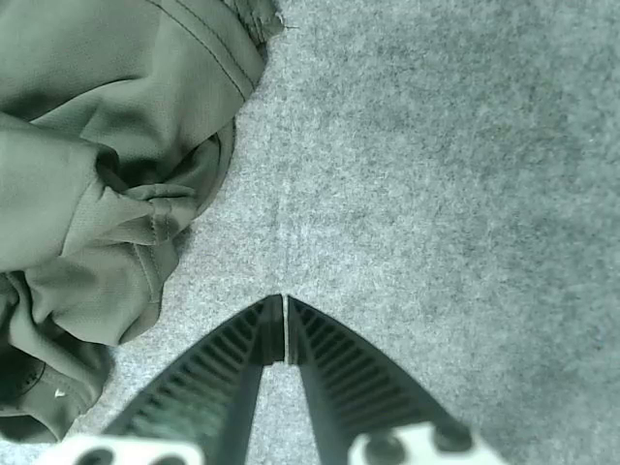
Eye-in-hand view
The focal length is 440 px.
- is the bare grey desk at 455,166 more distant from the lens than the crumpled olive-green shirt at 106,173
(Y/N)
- Y
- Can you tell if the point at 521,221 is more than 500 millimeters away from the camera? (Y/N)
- N
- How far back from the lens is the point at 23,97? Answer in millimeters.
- 182 millimeters
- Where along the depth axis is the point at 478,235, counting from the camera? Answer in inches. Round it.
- 8 inches
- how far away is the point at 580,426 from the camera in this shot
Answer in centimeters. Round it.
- 25 centimeters
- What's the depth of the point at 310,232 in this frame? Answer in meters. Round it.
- 0.21 meters
